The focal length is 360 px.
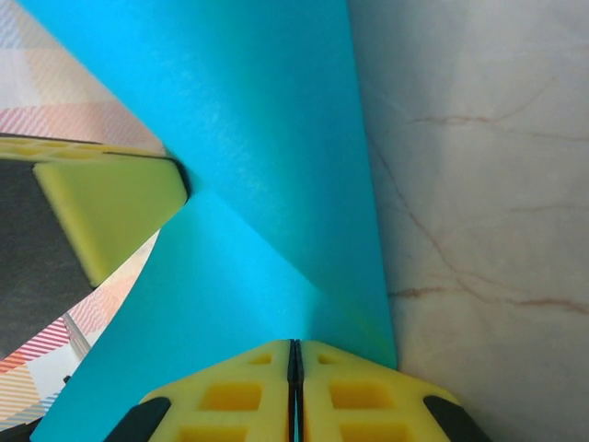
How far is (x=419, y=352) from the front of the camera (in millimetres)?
69

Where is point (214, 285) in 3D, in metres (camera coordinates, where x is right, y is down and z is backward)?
(-0.025, 0.021, -0.122)

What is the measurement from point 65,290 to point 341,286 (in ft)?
0.245

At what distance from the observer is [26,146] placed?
10.4 centimetres

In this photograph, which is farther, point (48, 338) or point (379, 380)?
point (48, 338)

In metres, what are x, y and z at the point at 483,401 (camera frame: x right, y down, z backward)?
(0.033, 0.031, -0.062)

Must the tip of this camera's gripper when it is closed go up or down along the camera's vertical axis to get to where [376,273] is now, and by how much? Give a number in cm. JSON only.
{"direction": "up", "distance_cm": 2.5}

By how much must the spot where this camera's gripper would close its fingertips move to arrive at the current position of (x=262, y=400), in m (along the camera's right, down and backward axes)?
(-0.006, -0.004, 0.030)

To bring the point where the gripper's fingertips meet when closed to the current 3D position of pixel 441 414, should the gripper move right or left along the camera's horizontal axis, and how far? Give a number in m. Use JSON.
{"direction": "right", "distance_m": 0.022}

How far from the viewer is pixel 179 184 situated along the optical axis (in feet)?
0.381

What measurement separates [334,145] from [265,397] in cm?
4.7

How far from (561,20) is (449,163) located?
0.021m

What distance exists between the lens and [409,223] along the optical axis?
0.204ft

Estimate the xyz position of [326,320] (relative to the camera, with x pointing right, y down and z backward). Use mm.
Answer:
(9, 23, -86)

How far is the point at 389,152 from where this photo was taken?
61 millimetres

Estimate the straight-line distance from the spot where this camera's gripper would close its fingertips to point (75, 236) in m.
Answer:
0.065

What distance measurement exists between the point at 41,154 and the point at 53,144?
0.022 meters

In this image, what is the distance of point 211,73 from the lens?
6.6 centimetres

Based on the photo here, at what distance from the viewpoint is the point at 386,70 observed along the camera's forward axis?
0.188ft

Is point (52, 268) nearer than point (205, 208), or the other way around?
point (52, 268)

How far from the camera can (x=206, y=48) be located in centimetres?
6.4

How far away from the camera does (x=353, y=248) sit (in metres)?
0.072

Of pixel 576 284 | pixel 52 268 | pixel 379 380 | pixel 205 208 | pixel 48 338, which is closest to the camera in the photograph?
pixel 576 284

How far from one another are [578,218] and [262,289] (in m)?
0.076

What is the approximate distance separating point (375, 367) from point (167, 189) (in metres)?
0.079

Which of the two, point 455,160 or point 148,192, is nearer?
point 455,160

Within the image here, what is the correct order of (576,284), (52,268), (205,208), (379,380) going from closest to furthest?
(576,284) < (379,380) < (52,268) < (205,208)
